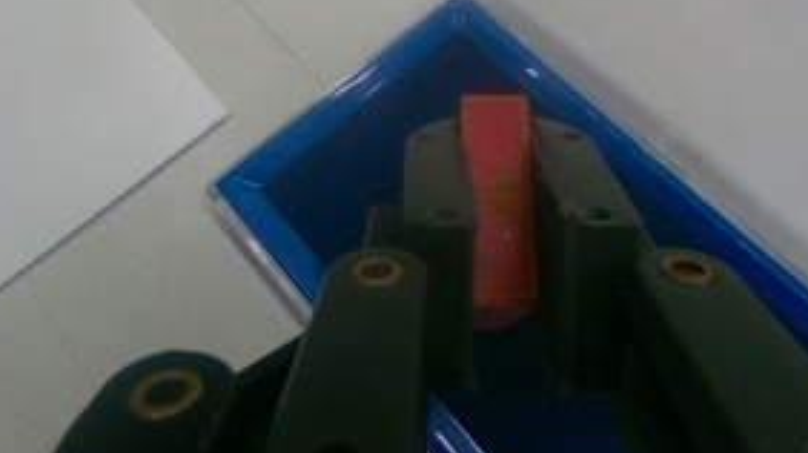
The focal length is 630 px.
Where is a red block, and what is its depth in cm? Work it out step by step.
Pixel: (494, 116)
Endpoints: (494, 94), (503, 326)
Size in pixels = √((503 - 494)² + (326 - 94)²) = 232 px
True size ≈ 3.9 cm
Depth = focal length · true size / size in pixels = 630 · 3.9 / 232 = 10.6 cm
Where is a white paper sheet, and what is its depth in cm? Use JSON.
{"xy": [18, 98], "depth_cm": 18.1}
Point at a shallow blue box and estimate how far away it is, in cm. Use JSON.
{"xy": [296, 196], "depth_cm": 15.0}
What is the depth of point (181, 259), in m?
0.160
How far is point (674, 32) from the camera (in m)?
0.183
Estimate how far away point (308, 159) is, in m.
0.154
